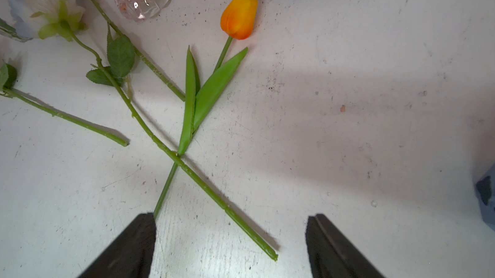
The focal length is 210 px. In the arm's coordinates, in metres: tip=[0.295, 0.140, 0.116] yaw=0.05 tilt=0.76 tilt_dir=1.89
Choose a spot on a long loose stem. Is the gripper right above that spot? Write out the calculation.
Long loose stem: pixel (203, 185)
Going straight down, the gripper lands at: (263, 196)
Error right in the image ≈ -0.059 m
Error up in the image ≈ 0.008 m
Image right, in the arm's axes = (cos(yaw), sin(yaw)) = (cos(0.05), sin(0.05)) = (0.999, 0.050)
Image up, in the arm's axes = (-sin(yaw), cos(yaw)) = (-0.050, 0.999)
Move = error right × image right + error up × image up = -0.059 × (0.999, 0.050) + 0.008 × (-0.050, 0.999) = (-0.059, 0.005) m
New position = tip + move = (0.295, 0.140) + (-0.059, 0.005) = (0.236, 0.145) m
Distance to move = √((-0.059)² + 0.005²) = 0.059 m
Lined up (within 0.02 m)? 0.059 ≥ 0.02, so no
